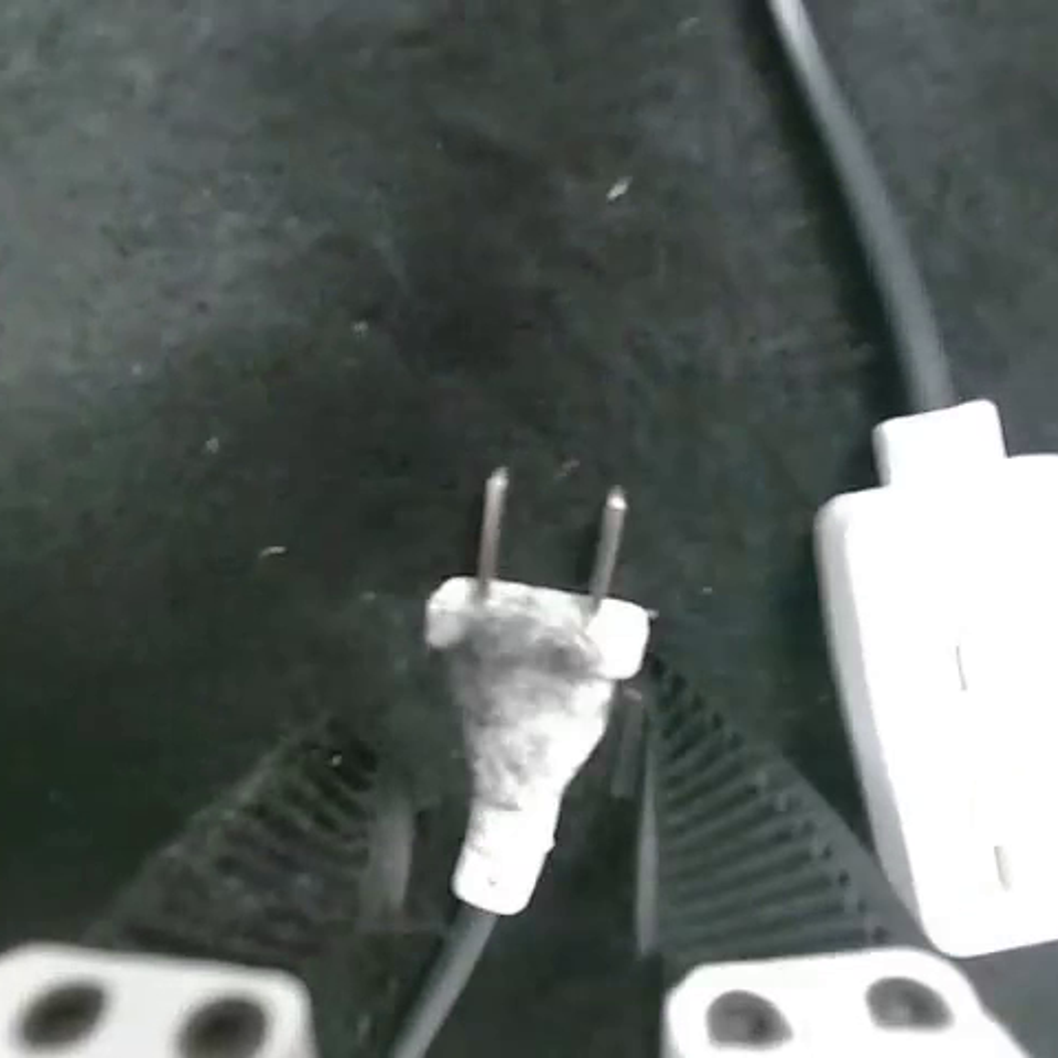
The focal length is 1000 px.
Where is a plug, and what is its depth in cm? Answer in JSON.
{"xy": [527, 664], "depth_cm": 11.5}
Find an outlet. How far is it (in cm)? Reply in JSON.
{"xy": [1015, 682], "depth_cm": 10.2}
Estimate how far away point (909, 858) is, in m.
0.106
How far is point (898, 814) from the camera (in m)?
0.105
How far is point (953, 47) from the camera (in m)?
0.104
